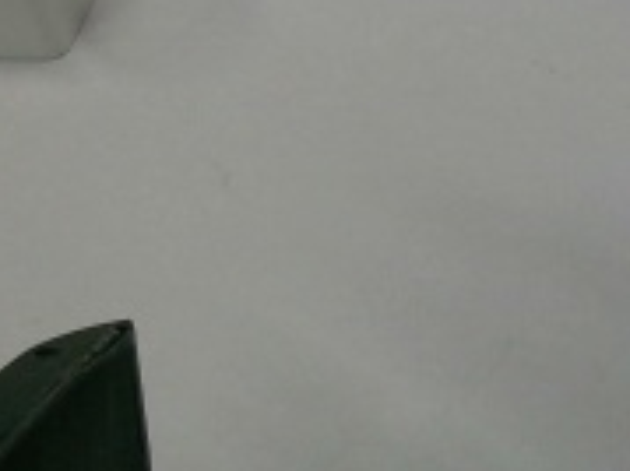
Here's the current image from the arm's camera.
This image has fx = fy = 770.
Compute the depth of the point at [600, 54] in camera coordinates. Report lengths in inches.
7.8 in
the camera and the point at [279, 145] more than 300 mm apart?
no
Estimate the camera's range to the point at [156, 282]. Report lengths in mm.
161 mm
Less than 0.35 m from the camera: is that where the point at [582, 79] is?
yes
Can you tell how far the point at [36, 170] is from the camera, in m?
0.188 m
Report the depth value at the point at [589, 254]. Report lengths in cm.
15.4 cm
